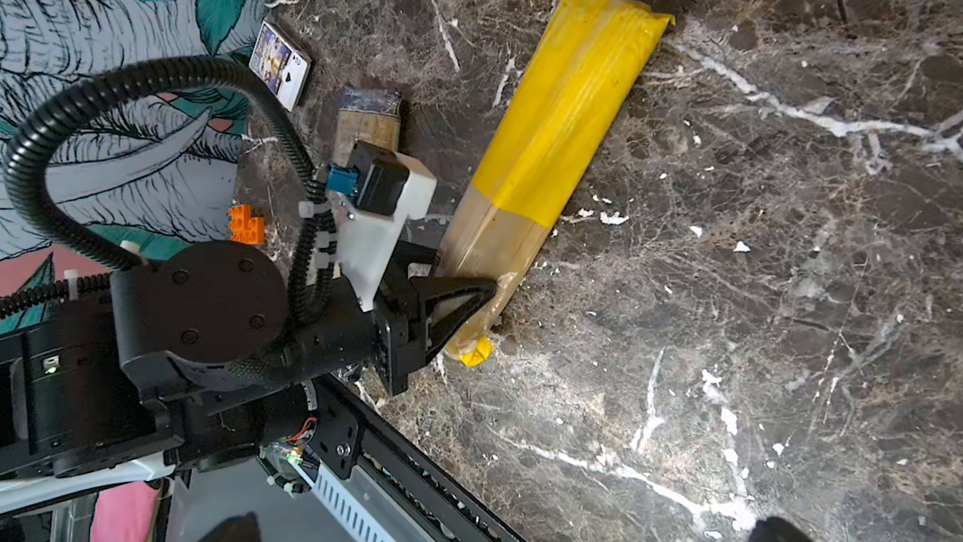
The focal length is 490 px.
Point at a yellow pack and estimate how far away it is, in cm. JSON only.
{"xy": [569, 118], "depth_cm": 32.3}
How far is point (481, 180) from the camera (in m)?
0.366
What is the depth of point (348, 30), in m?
0.527
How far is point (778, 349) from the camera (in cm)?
28.5
